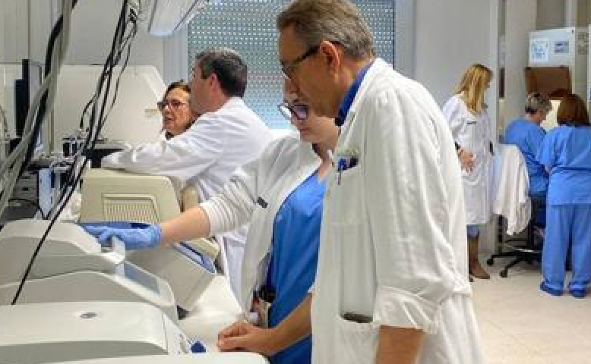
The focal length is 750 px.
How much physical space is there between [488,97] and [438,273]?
5.33 m

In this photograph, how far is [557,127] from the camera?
16.8 feet

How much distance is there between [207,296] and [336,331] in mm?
1003

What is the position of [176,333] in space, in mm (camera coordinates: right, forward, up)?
(-182, 1183, -234)

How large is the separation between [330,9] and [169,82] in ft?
14.9

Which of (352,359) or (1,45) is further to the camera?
(1,45)

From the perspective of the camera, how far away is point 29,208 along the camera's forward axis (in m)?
1.97

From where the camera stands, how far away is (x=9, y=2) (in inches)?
104

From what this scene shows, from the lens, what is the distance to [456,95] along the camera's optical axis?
18.0 ft

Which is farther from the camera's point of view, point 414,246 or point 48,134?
point 48,134

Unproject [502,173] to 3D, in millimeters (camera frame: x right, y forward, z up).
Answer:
(1574, 5572, 65)

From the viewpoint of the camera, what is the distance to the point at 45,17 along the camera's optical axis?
385cm

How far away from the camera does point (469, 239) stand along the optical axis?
575 cm

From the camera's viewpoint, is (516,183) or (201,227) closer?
(201,227)

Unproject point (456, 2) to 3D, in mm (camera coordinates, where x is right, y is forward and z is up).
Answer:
(1363, 6197, 1526)

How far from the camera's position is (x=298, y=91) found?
1.46m

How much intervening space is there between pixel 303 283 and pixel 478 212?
4.18 metres

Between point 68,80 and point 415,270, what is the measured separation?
3.26 m

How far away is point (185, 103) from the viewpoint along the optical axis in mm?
3514

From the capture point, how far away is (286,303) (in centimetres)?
165

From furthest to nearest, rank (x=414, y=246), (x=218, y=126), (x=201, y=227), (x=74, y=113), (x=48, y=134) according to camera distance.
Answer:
1. (x=74, y=113)
2. (x=48, y=134)
3. (x=218, y=126)
4. (x=201, y=227)
5. (x=414, y=246)

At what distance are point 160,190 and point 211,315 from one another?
18.8 inches

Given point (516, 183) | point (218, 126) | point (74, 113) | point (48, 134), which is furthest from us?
point (516, 183)
